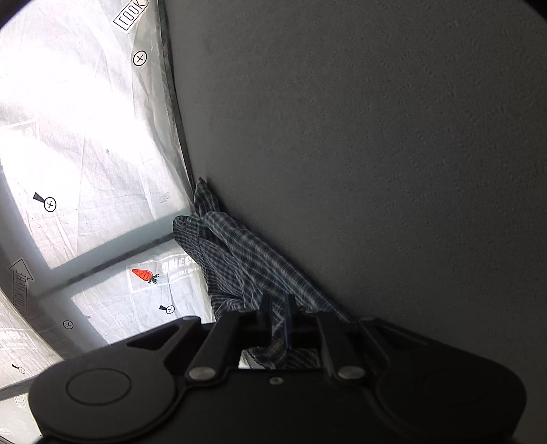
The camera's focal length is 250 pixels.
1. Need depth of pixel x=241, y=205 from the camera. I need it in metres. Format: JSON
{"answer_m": 0.282}
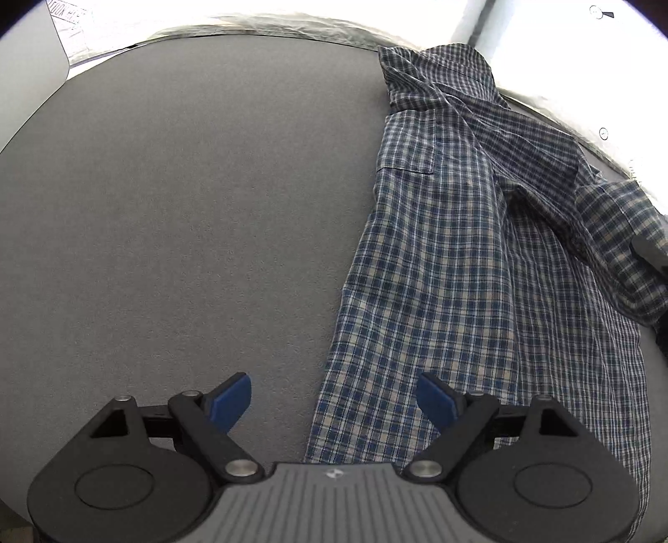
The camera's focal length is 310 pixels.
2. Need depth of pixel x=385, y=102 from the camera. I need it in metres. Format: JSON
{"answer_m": 0.334}
